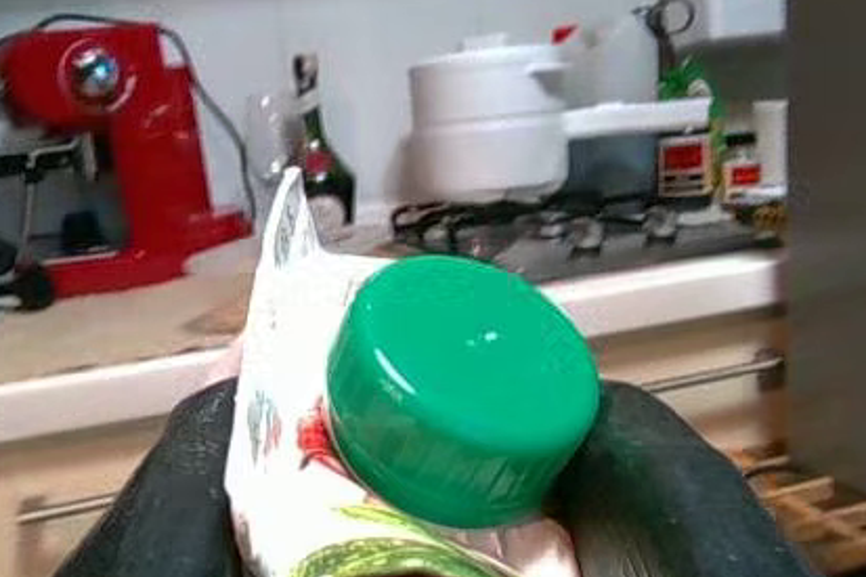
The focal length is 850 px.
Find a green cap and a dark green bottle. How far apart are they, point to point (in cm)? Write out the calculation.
Green cap: pixel (462, 387), depth: about 7.8 cm
Dark green bottle: pixel (328, 181), depth: about 108.1 cm
Offset in the image plane: about 20.9 cm
Depth offset = 108.1 - 7.8 = 100.3 cm
Total distance = sqrt(offset in the image plane^2 + depth offset^2) = sqrt(20.9^2 + 100.3^2) = 102.5 cm
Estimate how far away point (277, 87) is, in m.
1.163
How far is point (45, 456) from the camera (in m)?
0.616
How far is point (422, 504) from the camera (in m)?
0.079
